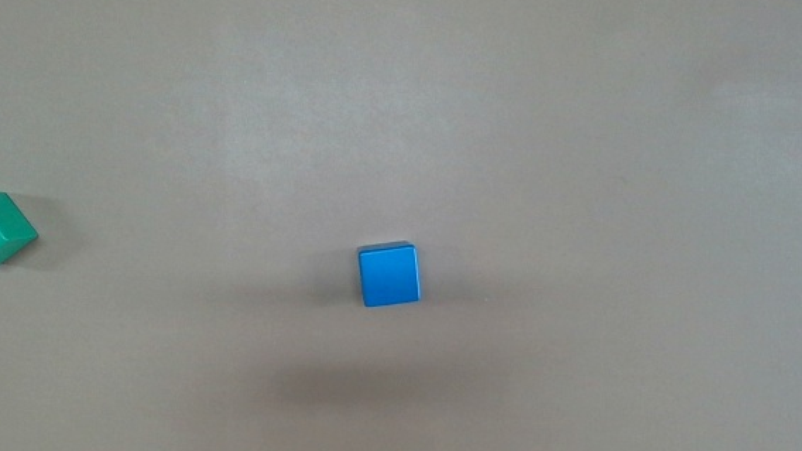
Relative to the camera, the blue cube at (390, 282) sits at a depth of 0.478 metres.
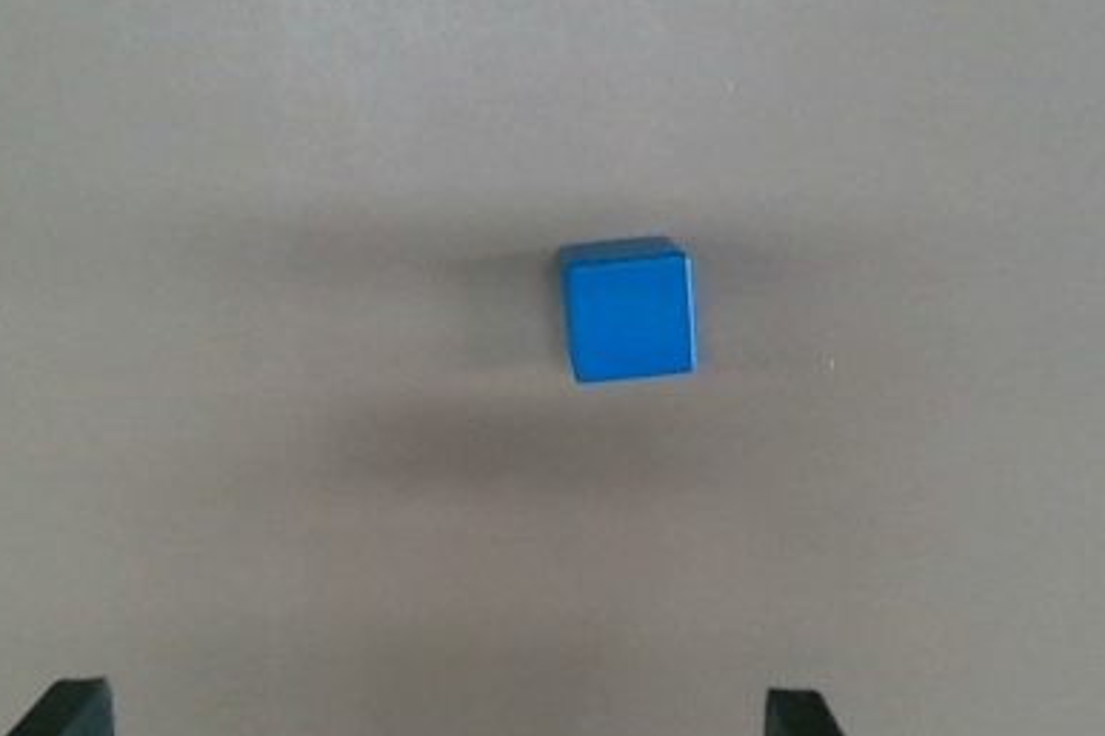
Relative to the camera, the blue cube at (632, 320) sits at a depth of 0.444 metres.
